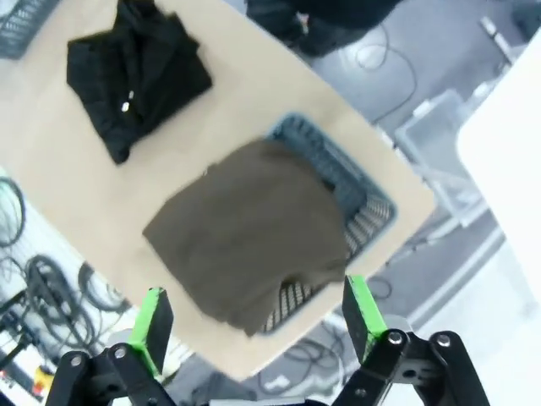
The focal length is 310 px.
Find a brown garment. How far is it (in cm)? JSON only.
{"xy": [258, 224], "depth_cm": 34.4}
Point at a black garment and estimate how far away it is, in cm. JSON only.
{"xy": [133, 72], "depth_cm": 43.0}
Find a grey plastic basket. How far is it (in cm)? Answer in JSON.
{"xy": [368, 211], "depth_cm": 50.9}
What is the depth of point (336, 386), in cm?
164.6
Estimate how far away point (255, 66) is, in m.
0.498
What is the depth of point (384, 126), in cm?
136.4
